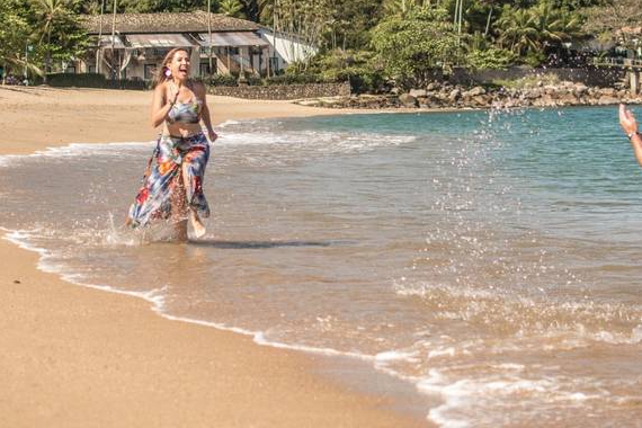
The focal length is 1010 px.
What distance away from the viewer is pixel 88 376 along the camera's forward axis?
4.97 meters

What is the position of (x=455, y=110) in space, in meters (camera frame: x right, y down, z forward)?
(8.62, -6.59, 63.91)

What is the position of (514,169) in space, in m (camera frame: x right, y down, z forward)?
(3.91, -0.90, 20.20)

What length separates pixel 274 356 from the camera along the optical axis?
18.6ft

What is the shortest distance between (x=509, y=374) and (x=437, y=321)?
4.33ft

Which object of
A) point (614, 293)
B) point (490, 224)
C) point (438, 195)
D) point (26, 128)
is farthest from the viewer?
point (26, 128)

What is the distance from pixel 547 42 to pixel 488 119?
90.8ft

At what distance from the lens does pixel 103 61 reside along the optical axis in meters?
70.4

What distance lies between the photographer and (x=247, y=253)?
9.16 m

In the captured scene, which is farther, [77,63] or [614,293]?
[77,63]

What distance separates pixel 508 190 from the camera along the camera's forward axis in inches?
625

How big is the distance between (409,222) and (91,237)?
3676mm

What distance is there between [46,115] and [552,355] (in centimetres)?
3143

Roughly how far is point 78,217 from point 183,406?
7105mm

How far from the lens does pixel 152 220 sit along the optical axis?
945 cm

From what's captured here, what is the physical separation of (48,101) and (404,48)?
29836 millimetres

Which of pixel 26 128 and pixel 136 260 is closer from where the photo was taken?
pixel 136 260

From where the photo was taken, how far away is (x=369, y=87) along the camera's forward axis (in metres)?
68.9

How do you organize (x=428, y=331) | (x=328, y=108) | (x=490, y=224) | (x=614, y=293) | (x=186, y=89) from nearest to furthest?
(x=428, y=331) < (x=614, y=293) < (x=186, y=89) < (x=490, y=224) < (x=328, y=108)

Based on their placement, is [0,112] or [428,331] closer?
[428,331]

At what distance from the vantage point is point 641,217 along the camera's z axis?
1247 centimetres

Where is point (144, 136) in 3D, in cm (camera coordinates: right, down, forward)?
(-507, -223, 2928)

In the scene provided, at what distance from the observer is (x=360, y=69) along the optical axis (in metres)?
68.7
